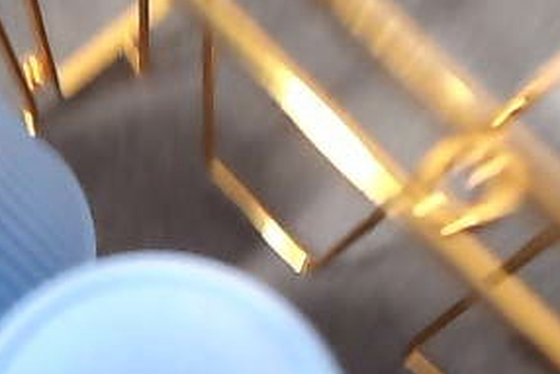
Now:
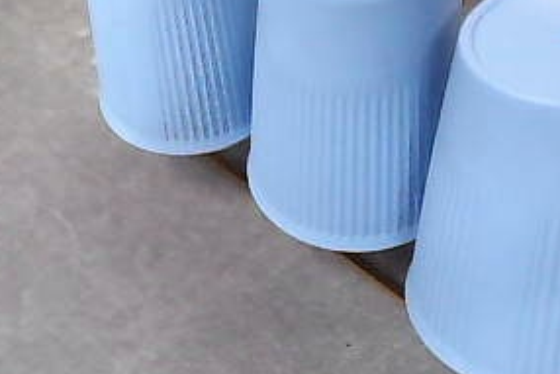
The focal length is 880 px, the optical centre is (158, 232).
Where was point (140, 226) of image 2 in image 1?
out of view
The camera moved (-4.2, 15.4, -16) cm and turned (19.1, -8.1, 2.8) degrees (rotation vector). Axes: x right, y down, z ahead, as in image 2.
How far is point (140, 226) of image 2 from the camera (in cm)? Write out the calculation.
Same point in image 1: out of view, so can't triangulate
Depth by eye ≈ 39.7 cm
